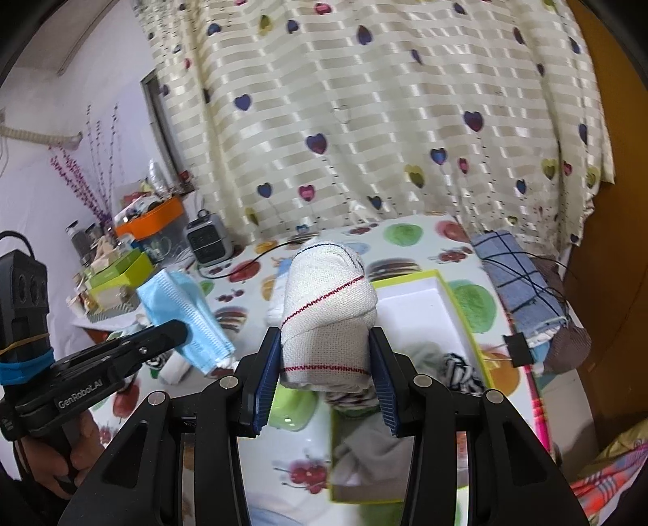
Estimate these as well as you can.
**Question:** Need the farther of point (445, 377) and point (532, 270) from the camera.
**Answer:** point (532, 270)

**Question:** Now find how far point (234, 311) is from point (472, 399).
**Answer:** 43.3 cm

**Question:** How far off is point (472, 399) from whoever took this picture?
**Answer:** 6.6 cm

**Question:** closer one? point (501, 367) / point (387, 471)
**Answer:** point (387, 471)

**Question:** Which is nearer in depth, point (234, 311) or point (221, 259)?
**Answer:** point (234, 311)

